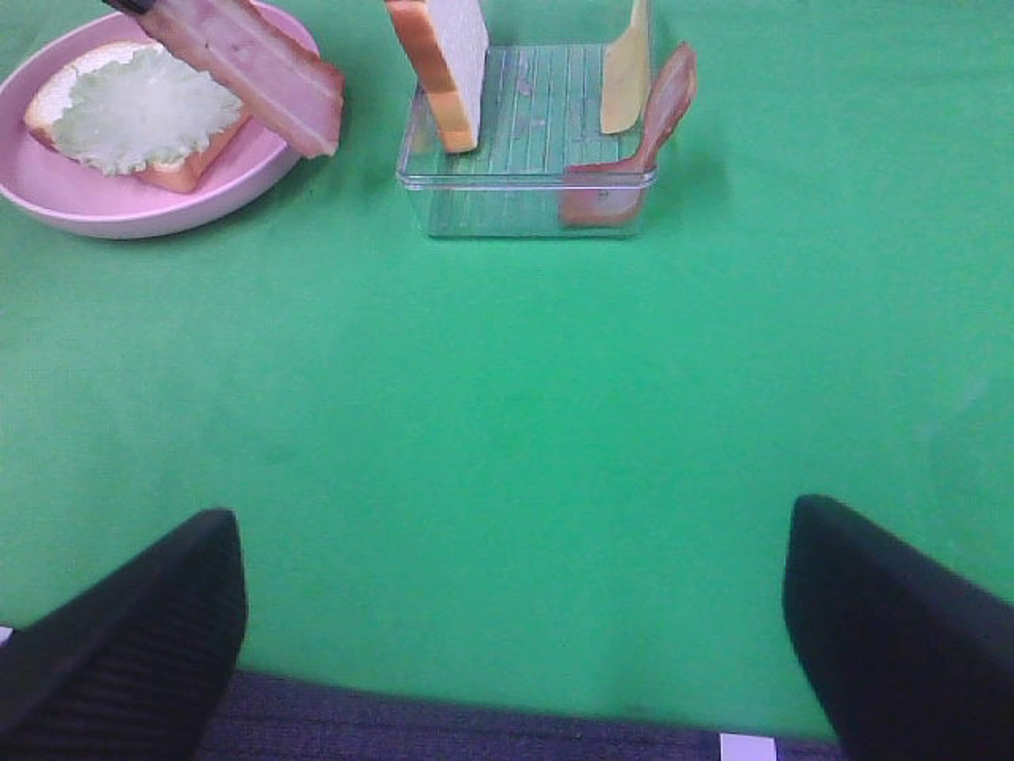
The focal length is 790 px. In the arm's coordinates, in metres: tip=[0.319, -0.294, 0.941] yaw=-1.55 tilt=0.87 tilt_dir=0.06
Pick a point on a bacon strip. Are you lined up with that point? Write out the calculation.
Bacon strip: pixel (290, 87)
Going straight down, the gripper lands at: (516, 698)
Gap right in the picture ~ -0.111 m
Gap up in the picture ~ 0.279 m
Picture right, in the arm's axes = (cos(yaw), sin(yaw)) = (cos(-1.55), sin(-1.55)) = (0.021, -1.000)
Picture up, in the arm's axes = (-sin(yaw), cos(yaw)) = (1.000, 0.021)
Move = gap right * picture right + gap up * picture up = -0.111 * (0.021, -1.000) + 0.279 * (1.000, 0.021) = (0.277, 0.117) m
Goal = tip + move = (0.319, -0.294) + (0.277, 0.117) = (0.596, -0.177) m
Length of the move = sqrt(0.277**2 + 0.117**2) = 0.301 m
Lined up (within 0.02 m)? 0.301 >= 0.02, so no
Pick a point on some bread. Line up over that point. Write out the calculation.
Bread: pixel (441, 32)
Going straight down, the gripper lands at: (516, 698)
Gap right in the picture ~ -0.036 m
Gap up in the picture ~ 0.318 m
Picture right, in the arm's axes = (cos(yaw), sin(yaw)) = (cos(-1.55), sin(-1.55)) = (0.021, -1.000)
Picture up, in the arm's axes = (-sin(yaw), cos(yaw)) = (1.000, 0.021)
Move = gap right * picture right + gap up * picture up = -0.036 * (0.021, -1.000) + 0.318 * (1.000, 0.021) = (0.317, 0.043) m
Goal = tip + move = (0.319, -0.294) + (0.317, 0.043) = (0.636, -0.251) m
Length of the move = sqrt(0.317**2 + 0.043**2) = 0.320 m
Already lined up (within 0.02 m)? 0.320 >= 0.02, so no
